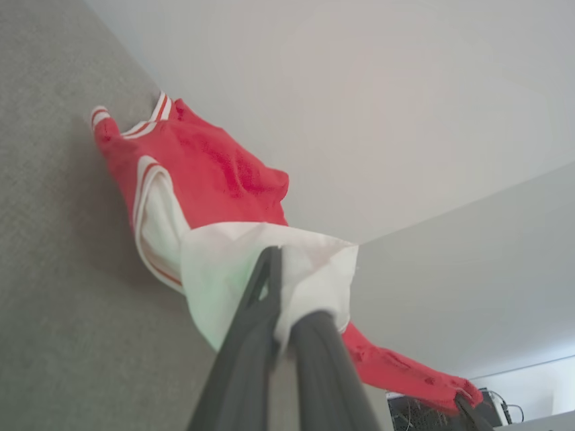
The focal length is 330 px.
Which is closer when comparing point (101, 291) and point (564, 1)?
point (101, 291)

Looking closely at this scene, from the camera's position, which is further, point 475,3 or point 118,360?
point 475,3

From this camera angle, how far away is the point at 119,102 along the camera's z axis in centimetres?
25.8

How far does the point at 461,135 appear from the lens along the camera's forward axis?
2.043 feet

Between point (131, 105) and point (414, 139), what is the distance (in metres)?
0.526

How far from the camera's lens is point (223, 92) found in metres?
0.569

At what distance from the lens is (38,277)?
0.155 meters

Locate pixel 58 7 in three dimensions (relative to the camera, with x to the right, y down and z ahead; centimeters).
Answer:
(-18.0, -16.4, 24.3)

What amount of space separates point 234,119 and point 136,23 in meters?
0.215

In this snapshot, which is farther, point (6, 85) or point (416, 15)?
point (416, 15)

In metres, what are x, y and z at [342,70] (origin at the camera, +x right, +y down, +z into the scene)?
(0.095, -0.245, 0.542)

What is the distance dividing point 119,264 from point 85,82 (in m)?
0.141

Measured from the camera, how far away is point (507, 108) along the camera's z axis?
0.583m

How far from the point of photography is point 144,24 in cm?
49.1

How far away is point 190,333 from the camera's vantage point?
0.225 metres

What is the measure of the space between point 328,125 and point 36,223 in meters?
0.524

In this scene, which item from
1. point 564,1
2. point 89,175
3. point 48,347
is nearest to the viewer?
point 48,347

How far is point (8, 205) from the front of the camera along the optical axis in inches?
6.09

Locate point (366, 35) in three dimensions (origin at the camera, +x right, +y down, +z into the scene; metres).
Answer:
(0.126, -0.286, 0.503)

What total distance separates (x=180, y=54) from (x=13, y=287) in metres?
0.485

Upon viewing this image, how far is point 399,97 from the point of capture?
573mm

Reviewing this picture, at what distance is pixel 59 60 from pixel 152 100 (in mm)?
89

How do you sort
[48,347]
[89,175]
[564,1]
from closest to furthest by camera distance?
[48,347]
[89,175]
[564,1]
